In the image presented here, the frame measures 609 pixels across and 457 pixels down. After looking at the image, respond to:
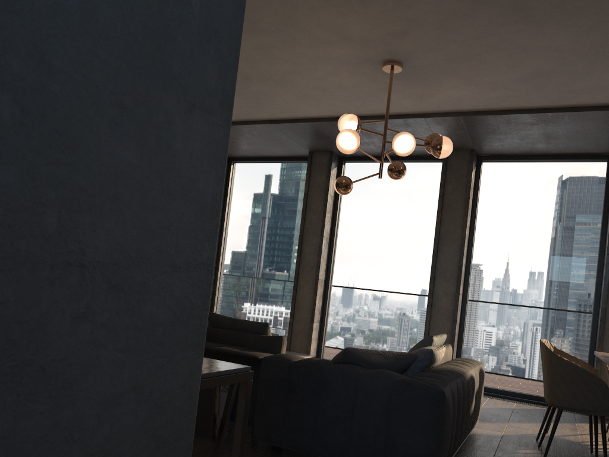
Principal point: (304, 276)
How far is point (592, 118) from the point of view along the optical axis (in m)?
5.14

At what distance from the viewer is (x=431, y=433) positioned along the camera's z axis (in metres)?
2.75

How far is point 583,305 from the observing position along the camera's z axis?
616cm

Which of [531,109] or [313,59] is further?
[531,109]

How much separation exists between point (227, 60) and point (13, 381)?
21.4 inches

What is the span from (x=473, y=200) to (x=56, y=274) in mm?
6716

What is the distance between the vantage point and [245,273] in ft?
26.7

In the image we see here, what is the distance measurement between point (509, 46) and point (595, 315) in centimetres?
349

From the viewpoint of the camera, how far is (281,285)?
7874mm

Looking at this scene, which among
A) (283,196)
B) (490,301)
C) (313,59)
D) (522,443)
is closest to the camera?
(522,443)

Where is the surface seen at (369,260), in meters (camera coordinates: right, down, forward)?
(0.90, -0.23, 7.32)

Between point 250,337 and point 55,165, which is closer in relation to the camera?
point 55,165

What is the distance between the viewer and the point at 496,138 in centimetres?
604

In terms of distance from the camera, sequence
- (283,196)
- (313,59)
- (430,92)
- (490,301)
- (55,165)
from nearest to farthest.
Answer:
(55,165) < (313,59) < (430,92) < (490,301) < (283,196)

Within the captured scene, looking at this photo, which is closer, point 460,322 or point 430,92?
point 430,92

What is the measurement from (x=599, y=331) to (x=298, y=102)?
417 centimetres

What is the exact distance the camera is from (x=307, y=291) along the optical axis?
24.2 ft

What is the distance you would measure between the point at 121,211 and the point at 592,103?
5384mm

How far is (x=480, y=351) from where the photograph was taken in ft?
21.7

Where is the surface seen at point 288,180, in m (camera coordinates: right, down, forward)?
(-0.24, -1.47, 7.96)

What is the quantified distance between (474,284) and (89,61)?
659 cm

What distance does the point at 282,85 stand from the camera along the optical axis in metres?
5.34

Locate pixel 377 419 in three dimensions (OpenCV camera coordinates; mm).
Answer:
(398, 781, 2867)
